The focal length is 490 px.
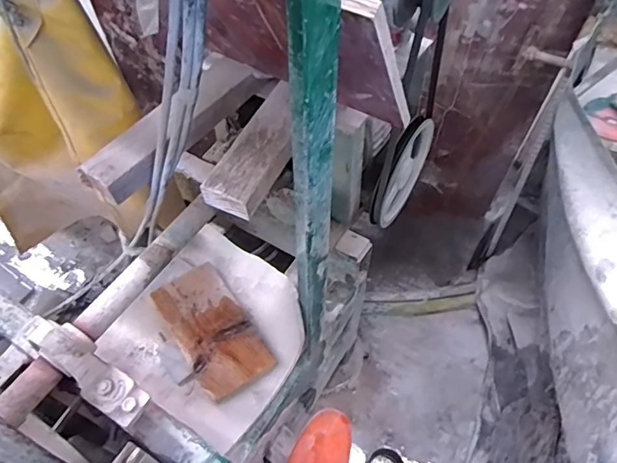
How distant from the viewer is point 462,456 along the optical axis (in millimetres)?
1096

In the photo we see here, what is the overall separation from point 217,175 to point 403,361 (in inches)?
31.88

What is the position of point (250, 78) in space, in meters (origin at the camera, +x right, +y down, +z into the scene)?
(-0.084, -0.221, 0.708)

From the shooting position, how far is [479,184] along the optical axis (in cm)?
132.4

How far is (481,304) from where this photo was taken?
1275mm

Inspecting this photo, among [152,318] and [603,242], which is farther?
[152,318]

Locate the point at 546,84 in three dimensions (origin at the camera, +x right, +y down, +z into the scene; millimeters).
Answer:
(510, -314, 1051)

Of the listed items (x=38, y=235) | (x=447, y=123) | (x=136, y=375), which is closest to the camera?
(x=136, y=375)

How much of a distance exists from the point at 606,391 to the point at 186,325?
2.213 feet

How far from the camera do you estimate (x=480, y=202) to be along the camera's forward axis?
4.510 feet

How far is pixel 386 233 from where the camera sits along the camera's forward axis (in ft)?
4.843

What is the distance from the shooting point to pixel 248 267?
0.900m

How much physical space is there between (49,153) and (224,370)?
1.522 feet

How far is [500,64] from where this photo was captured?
1016mm

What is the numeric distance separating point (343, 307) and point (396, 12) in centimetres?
50.9

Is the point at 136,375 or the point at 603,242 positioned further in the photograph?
the point at 136,375

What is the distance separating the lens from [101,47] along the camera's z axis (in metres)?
0.601

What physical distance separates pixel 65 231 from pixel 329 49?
3.874 ft

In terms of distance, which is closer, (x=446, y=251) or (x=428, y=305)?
(x=428, y=305)

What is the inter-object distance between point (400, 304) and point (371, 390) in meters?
0.239

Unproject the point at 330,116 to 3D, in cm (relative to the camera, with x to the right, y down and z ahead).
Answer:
(2.1, -10.8, 45.9)

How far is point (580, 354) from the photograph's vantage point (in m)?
0.807

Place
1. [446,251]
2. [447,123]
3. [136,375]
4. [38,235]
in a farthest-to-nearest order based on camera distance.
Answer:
1. [446,251]
2. [447,123]
3. [38,235]
4. [136,375]
